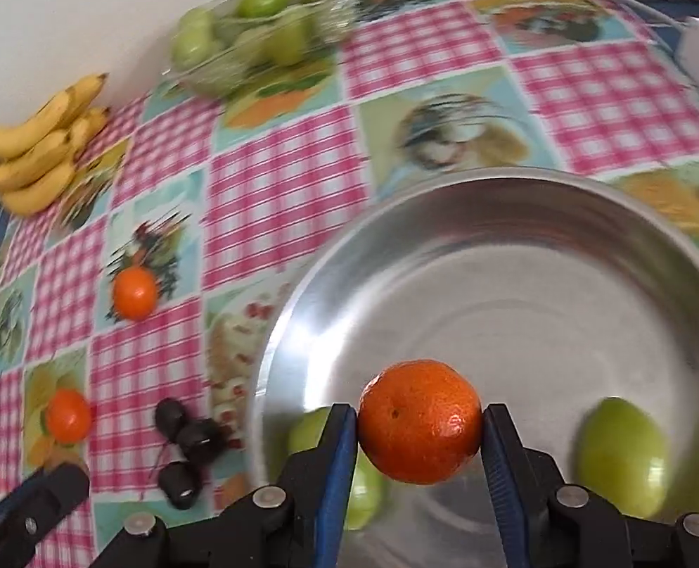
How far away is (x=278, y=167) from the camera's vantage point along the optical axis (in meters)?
0.302

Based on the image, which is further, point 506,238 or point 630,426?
point 506,238

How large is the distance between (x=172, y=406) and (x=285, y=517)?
180mm

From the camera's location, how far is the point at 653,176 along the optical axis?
20.3cm

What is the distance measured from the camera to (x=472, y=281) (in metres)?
0.214

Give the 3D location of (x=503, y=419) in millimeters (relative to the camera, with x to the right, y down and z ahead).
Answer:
(39, 35, 102)

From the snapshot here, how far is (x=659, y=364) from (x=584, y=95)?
18.8 cm

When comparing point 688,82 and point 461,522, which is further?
point 688,82

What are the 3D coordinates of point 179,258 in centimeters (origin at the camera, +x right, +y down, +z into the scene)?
(-12.5, -1.9, 30.0)

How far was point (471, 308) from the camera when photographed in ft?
0.687

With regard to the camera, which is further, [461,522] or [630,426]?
[461,522]

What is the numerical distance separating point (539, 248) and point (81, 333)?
34.7 centimetres

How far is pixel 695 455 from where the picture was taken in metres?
0.134

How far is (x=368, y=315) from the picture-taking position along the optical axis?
225mm

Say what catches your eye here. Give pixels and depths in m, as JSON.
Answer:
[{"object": "steel bowl", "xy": [507, 223], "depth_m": 0.210}, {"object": "orange mandarin", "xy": [420, 421], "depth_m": 0.107}]

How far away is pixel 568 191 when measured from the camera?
7.35 inches

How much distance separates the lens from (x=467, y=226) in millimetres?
217

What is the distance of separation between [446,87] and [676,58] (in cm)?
19.0
